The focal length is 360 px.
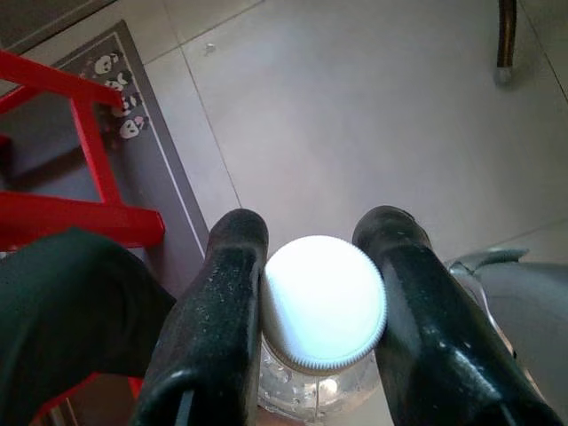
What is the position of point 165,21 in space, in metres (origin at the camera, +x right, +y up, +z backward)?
(-0.254, 0.391, -0.756)

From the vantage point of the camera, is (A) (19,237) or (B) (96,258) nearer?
(B) (96,258)

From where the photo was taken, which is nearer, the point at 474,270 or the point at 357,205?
the point at 474,270

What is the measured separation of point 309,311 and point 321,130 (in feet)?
2.03

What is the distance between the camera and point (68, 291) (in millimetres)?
309

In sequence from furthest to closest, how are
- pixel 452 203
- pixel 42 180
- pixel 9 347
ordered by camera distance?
pixel 42 180 > pixel 452 203 > pixel 9 347

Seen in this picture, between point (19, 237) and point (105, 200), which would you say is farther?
point (105, 200)

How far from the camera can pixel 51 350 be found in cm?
28.8

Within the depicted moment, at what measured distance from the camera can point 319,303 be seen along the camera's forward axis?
0.240 ft

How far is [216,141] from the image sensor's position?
71.7cm

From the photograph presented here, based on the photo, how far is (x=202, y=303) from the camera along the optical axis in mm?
61

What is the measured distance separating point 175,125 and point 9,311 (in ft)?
1.74

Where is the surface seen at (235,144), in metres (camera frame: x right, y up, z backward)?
(-0.100, 0.126, -0.708)

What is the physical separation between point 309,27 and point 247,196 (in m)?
0.34

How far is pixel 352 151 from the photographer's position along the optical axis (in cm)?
65.3

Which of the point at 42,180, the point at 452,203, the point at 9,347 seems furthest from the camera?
the point at 42,180

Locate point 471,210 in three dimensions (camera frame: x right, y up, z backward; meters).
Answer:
(0.312, -0.003, -0.610)

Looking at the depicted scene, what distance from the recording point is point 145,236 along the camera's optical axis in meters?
0.73

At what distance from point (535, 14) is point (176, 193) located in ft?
2.37

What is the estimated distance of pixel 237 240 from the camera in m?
0.08

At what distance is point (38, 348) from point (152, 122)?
58.0 centimetres

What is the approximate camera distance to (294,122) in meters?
0.68

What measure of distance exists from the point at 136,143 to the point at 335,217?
1.493ft
